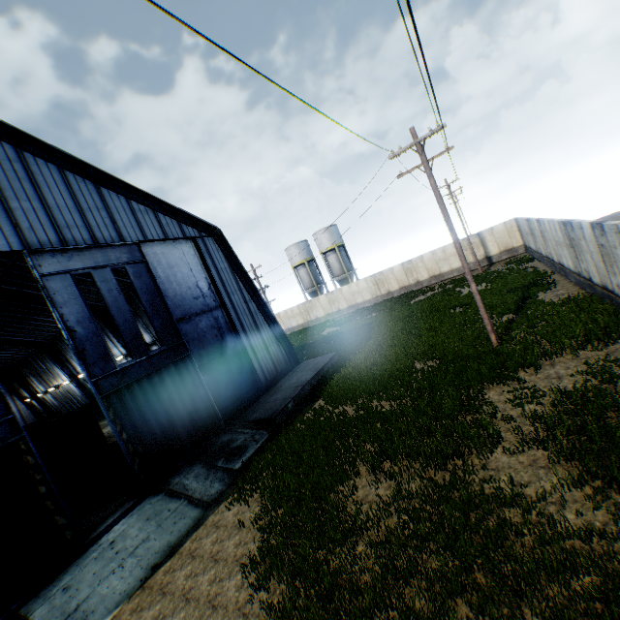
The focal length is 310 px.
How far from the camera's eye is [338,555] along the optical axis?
263 inches

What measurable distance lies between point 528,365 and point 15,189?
2041 cm

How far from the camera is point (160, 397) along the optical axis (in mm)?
14125

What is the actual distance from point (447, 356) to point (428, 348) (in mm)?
1670

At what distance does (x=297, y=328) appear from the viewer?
4634 centimetres

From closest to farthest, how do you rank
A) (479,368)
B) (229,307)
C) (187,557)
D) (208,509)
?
(187,557), (208,509), (479,368), (229,307)

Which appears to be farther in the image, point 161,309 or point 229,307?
point 229,307

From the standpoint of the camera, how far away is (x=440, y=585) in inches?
210

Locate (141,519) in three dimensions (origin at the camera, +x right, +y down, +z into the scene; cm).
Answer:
(-590, 736, 1088)

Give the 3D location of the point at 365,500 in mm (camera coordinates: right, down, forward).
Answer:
(1475, 5042, 8211)

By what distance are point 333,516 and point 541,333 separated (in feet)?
36.5

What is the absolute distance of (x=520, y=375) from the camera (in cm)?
1080

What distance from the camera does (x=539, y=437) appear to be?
735 cm

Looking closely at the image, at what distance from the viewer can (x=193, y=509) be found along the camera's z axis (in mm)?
11031

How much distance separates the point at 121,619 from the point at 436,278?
36039 millimetres

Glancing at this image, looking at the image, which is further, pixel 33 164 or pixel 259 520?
pixel 33 164

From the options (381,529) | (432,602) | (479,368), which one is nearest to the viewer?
(432,602)

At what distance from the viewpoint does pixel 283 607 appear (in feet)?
19.9

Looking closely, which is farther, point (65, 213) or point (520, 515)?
point (65, 213)

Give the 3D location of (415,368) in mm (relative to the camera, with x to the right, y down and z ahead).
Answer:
(5115, 2852, 15086)

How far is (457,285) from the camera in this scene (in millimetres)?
29234

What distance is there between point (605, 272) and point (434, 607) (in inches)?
508

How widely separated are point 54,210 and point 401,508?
16.7m
